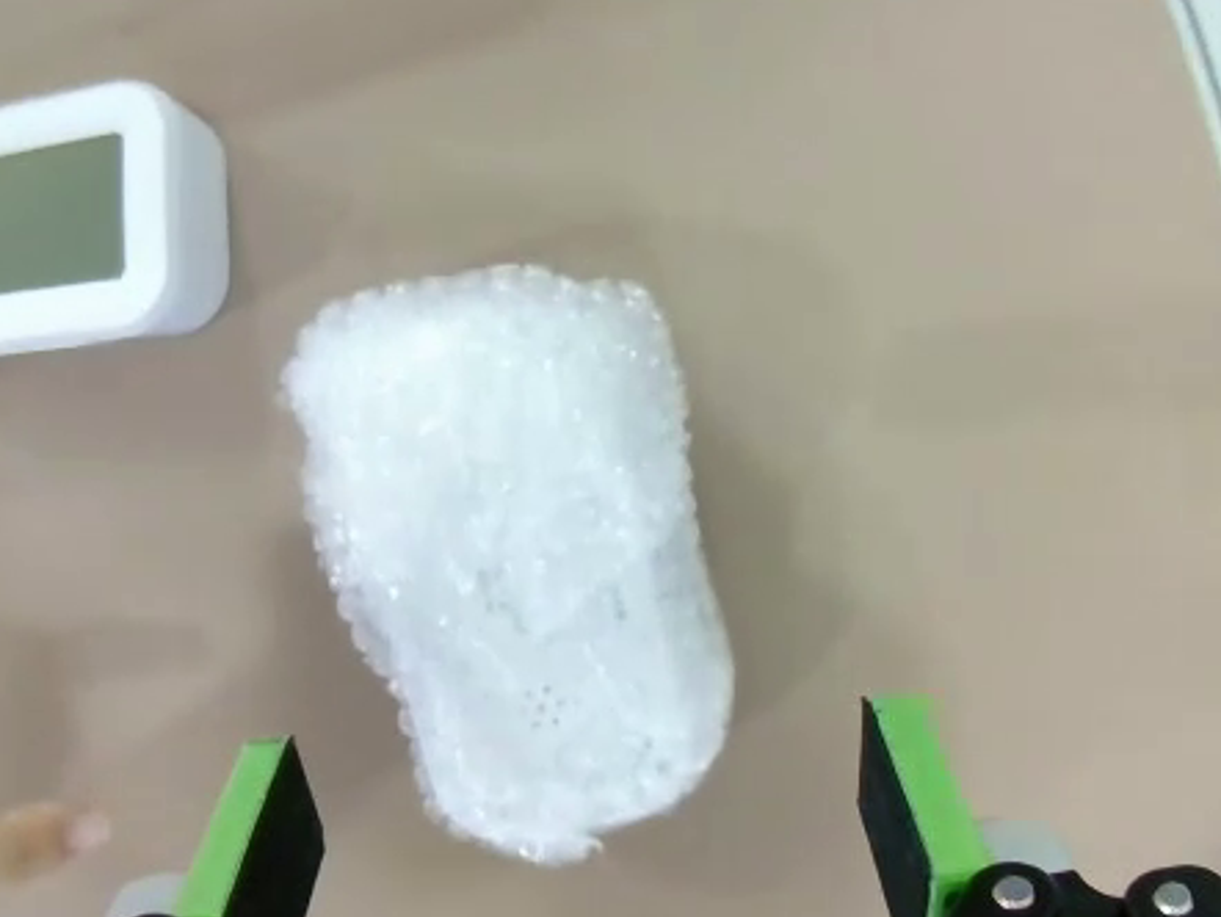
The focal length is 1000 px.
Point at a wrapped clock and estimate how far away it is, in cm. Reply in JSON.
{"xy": [509, 542], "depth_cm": 23.5}
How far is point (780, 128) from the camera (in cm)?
28.4
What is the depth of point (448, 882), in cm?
31.5
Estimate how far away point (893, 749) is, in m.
0.12
